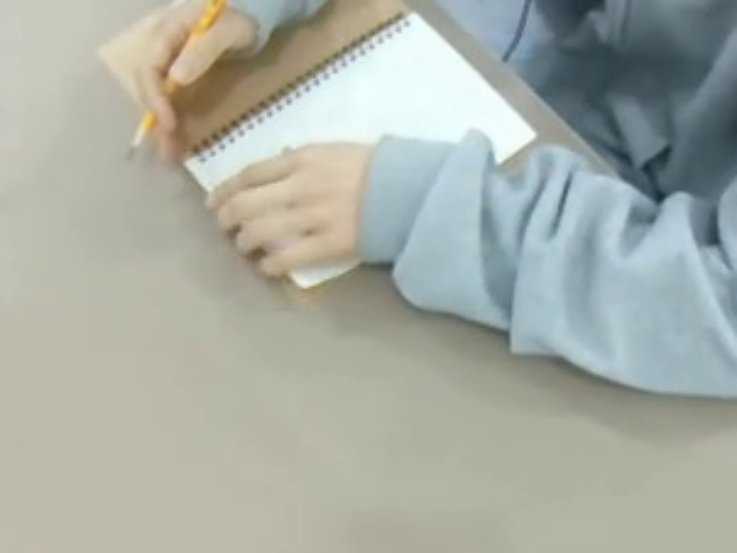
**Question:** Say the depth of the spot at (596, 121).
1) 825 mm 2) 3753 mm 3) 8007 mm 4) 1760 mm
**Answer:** 1

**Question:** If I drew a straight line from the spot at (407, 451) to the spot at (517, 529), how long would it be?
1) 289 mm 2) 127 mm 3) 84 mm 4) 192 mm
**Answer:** 3

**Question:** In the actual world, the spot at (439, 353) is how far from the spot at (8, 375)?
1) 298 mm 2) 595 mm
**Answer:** 1

